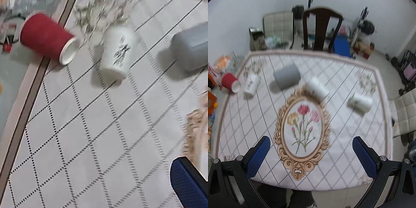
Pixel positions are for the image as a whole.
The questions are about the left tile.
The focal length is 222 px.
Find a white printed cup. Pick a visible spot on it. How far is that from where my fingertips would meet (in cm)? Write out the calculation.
Where the fingertips would meet: pixel (77, 150), depth: about 13.1 cm
White printed cup: pixel (118, 54), depth: about 39.6 cm
Ahead = object depth - fingertip depth = 39.6 - 13.1 = 26.5 cm
Right of the fingertips: about 7.4 cm
Down from the fingertips: about -10.5 cm
Straight-line distance = sqrt(ahead^2 + right^2 + down^2) = sqrt(26.5^2 + 7.4^2 + (-10.5)^2) = 29.4 cm
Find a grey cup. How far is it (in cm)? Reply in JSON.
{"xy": [201, 45], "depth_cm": 35.7}
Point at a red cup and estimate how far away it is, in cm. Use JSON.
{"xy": [46, 38], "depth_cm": 42.9}
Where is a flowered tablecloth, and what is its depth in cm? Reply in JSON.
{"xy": [112, 155], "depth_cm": 37.9}
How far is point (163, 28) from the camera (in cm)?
47.0
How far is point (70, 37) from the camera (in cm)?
43.0
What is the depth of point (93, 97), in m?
0.431
